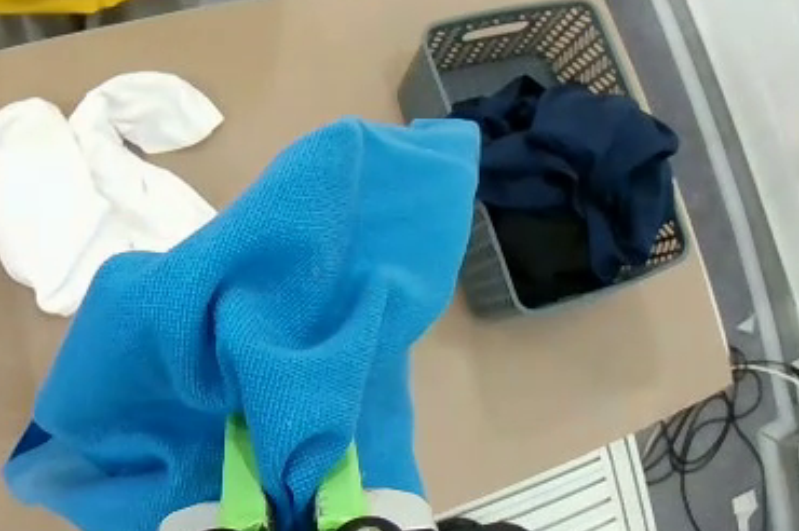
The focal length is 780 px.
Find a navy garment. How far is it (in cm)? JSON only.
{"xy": [566, 152], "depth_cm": 68.5}
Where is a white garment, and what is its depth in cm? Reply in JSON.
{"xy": [74, 197], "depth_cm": 63.9}
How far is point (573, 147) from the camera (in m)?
0.681
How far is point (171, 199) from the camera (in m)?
0.722
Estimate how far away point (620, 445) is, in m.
0.974
